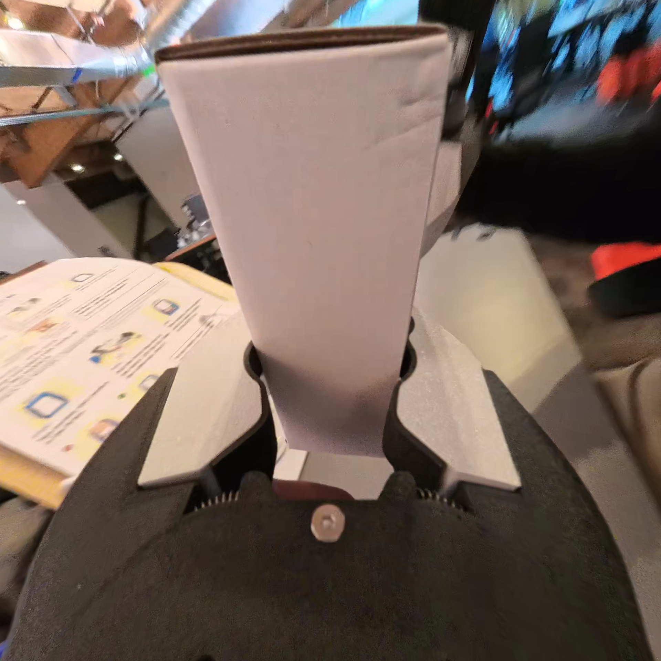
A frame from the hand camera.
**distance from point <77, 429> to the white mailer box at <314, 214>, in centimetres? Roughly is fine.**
About 36 centimetres, straight-line.

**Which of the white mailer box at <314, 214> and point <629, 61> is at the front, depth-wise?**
The white mailer box at <314, 214> is closer.

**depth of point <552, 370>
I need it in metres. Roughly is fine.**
I'd estimate 0.36 metres.

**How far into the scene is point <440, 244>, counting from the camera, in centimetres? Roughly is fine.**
75 centimetres, roughly.

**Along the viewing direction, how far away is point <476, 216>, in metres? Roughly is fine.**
Maybe 0.30 metres.

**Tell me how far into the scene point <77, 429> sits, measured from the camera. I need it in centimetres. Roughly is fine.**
About 29 centimetres.

